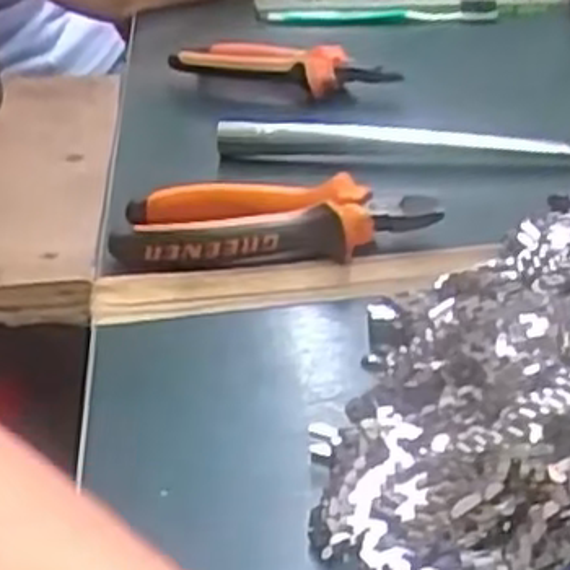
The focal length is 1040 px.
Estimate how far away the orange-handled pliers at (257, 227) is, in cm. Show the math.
Opposite edges: (110, 233), (444, 216)
Actual size across the view: about 16.1 cm
Size in pixels = sqrt((444 - 110)^2 + (233 - 216)^2) = 334 px
Depth = focal length * actual size / size in pixels = 1040 * 16.1 / 334 = 50.1 cm
